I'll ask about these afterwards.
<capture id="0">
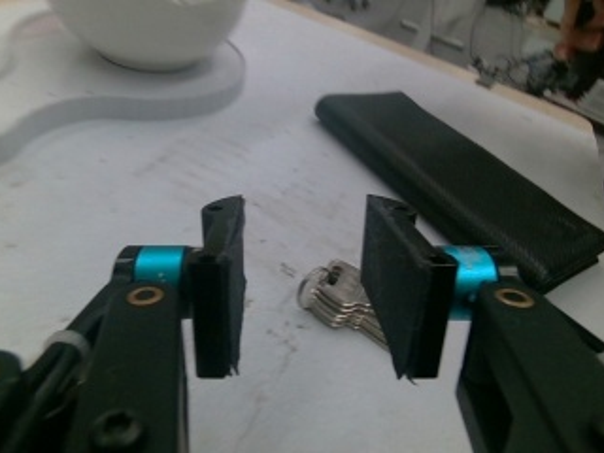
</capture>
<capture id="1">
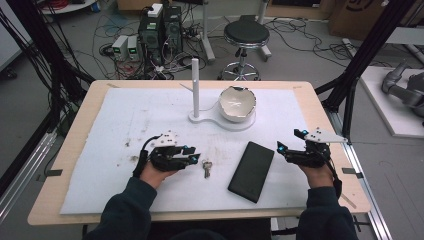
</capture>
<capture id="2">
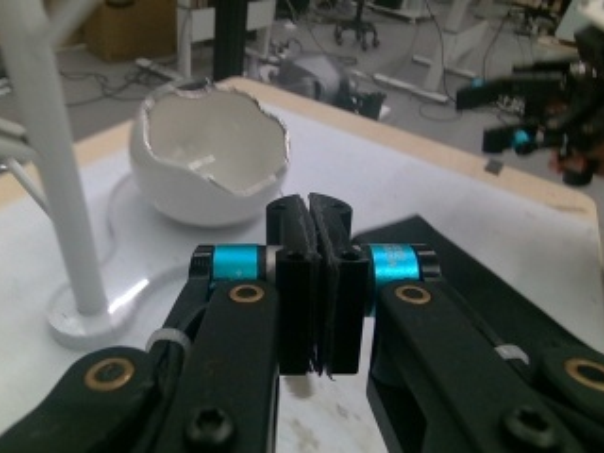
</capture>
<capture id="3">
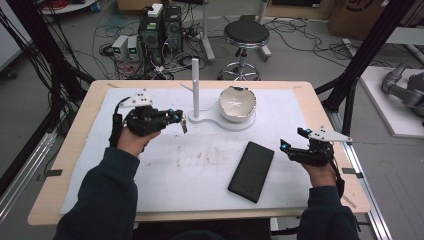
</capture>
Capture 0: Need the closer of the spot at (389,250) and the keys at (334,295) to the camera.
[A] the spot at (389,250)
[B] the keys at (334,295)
[A]
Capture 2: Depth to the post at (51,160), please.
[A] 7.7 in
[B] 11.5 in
[A]
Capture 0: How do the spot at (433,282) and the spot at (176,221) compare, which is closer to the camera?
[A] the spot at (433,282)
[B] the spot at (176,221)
[A]
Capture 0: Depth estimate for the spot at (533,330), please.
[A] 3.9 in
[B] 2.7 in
[B]
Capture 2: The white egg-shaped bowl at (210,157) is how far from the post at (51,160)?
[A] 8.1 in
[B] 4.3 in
[A]
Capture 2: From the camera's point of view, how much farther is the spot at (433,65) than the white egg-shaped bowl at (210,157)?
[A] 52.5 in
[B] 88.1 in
[B]
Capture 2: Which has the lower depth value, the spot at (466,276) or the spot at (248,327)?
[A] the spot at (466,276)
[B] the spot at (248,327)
[B]
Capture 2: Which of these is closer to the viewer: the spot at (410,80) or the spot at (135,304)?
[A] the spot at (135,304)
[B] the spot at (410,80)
[A]
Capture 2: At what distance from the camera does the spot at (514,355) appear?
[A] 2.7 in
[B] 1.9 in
[A]
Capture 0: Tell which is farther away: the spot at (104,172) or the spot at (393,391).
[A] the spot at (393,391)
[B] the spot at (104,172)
[B]
